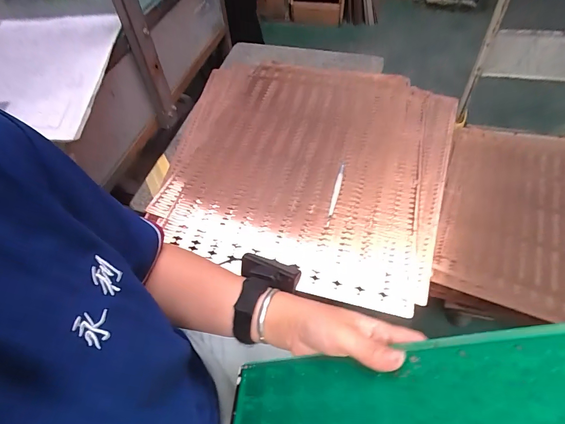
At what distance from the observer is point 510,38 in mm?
996

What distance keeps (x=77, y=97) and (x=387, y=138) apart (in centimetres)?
51.6

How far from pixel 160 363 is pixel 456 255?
0.72 m

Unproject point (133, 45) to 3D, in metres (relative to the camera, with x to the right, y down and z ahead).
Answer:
(-0.249, -0.278, 0.572)

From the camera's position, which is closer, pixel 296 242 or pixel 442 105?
pixel 296 242

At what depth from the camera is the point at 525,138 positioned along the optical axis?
103.9cm

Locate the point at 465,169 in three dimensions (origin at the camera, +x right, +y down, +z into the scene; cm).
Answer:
(50.4, -11.6, 95.6)

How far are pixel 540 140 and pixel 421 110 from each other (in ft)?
1.97

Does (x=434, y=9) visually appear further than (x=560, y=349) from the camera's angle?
Yes

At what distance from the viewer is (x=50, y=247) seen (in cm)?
21.1

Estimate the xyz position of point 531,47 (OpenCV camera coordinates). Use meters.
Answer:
(0.713, -0.471, 1.001)

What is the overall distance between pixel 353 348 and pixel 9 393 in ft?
0.74

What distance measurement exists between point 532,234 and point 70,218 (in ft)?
3.09

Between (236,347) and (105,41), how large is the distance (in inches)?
20.31

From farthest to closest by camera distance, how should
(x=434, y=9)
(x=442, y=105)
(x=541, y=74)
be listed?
1. (x=434, y=9)
2. (x=541, y=74)
3. (x=442, y=105)

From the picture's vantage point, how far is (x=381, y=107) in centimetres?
72.4

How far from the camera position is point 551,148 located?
1.02 metres

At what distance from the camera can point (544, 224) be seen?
829mm

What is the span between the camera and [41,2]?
627mm

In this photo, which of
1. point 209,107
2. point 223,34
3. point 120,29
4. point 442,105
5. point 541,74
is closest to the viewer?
point 120,29

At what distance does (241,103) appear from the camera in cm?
78.6

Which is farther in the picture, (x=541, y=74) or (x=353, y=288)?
(x=541, y=74)

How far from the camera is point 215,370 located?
1.633 feet
